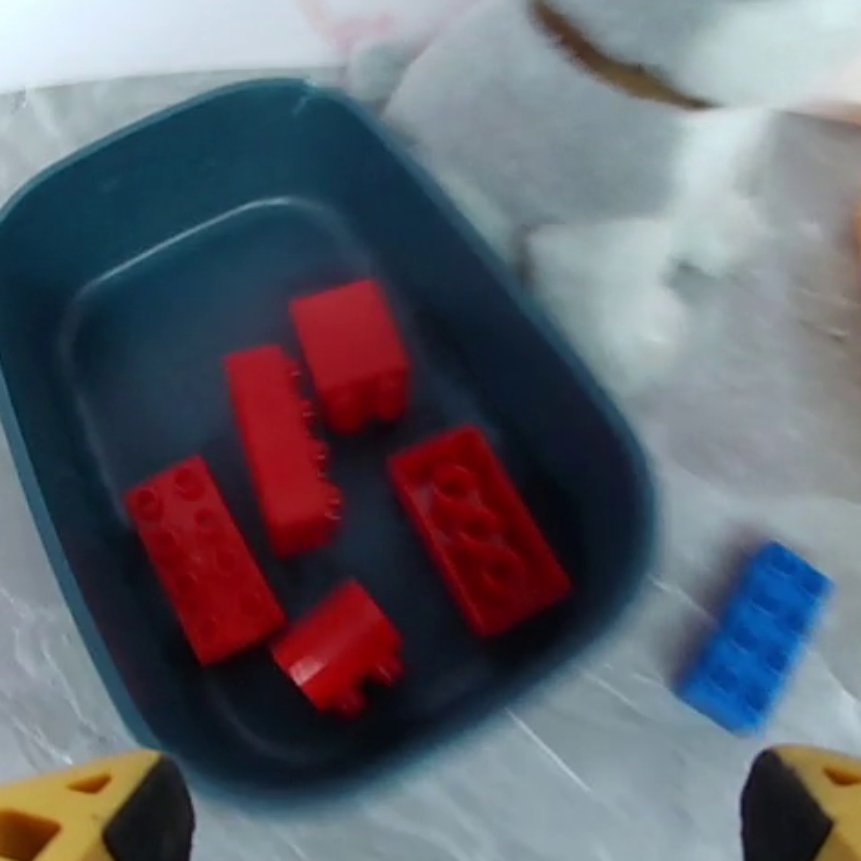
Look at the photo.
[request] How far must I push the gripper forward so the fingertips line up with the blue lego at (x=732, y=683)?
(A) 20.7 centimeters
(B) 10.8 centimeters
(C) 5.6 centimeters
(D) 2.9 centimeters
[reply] B
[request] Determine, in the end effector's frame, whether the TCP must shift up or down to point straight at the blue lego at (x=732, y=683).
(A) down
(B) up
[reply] A
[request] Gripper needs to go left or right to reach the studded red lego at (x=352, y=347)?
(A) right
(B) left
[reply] B
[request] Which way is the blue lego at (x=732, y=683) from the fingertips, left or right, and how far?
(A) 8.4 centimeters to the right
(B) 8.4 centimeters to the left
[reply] A
